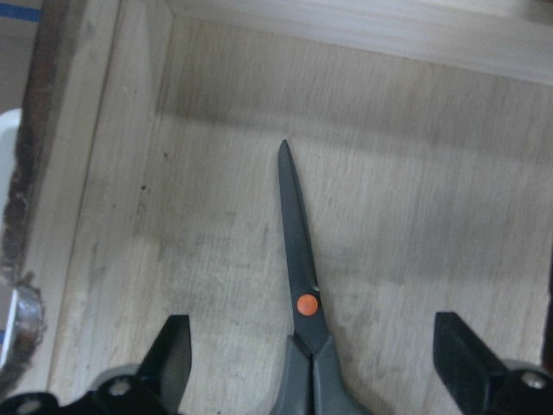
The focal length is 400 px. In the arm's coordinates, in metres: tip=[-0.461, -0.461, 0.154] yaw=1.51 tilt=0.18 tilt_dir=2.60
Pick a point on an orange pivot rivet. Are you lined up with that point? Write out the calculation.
Orange pivot rivet: pixel (308, 304)
Spot straight below the gripper: (301, 336)
Gap right in the image ~ 0.003 m
Gap up in the image ~ 0.014 m
Image right, in the arm's axes = (cos(yaw), sin(yaw)) = (cos(1.51), sin(1.51)) = (0.061, 0.998)
Image up, in the arm's axes = (-sin(yaw), cos(yaw)) = (-0.998, 0.061)
Move = gap right * image right + gap up * image up = 0.003 * (0.061, 0.998) + 0.014 * (-0.998, 0.061) = (-0.014, 0.004) m
New position = tip + move = (-0.461, -0.461) + (-0.014, 0.004) = (-0.475, -0.457) m
Length of the move = sqrt((-0.014)**2 + 0.004**2) = 0.015 m
Lined up (within 0.02 m)? 0.015 < 0.02, so yes
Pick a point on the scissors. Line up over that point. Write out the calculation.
Scissors: pixel (314, 389)
Spot straight below the gripper: (301, 336)
Gap right in the image ~ 0.005 m
Gap up in the image ~ -0.024 m
Image right, in the arm's axes = (cos(yaw), sin(yaw)) = (cos(1.51), sin(1.51)) = (0.061, 0.998)
Image up, in the arm's axes = (-sin(yaw), cos(yaw)) = (-0.998, 0.061)
Move = gap right * image right + gap up * image up = 0.005 * (0.061, 0.998) + (-0.024) * (-0.998, 0.061) = (0.024, 0.004) m
New position = tip + move = (-0.461, -0.461) + (0.024, 0.004) = (-0.437, -0.457) m
Length of the move = sqrt(0.024**2 + 0.004**2) = 0.024 m
Lined up before the move (within 0.02 m)? 0.024 >= 0.02, so no
